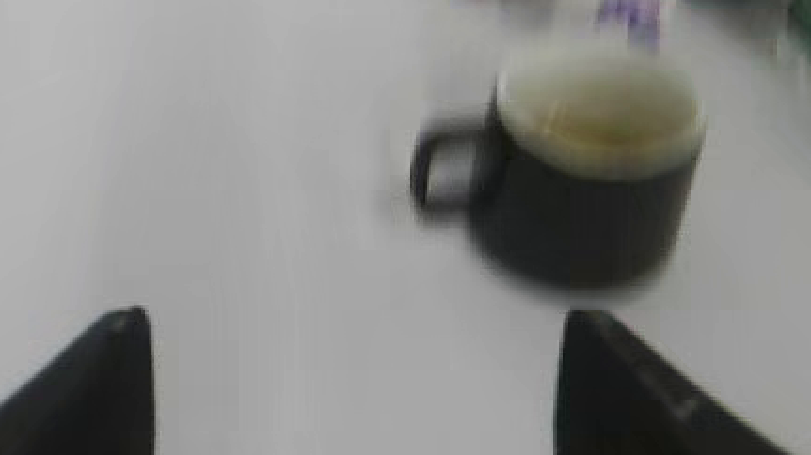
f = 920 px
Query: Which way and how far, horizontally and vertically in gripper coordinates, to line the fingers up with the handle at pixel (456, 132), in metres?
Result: Right by 0.046 metres, down by 0.057 metres.
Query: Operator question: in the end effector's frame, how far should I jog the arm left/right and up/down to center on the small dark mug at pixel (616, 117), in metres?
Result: Right by 0.117 metres, down by 0.061 metres.
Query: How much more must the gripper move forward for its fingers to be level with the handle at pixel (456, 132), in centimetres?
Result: 24.3 centimetres.
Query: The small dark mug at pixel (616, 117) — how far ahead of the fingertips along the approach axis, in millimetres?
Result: 270 millimetres.
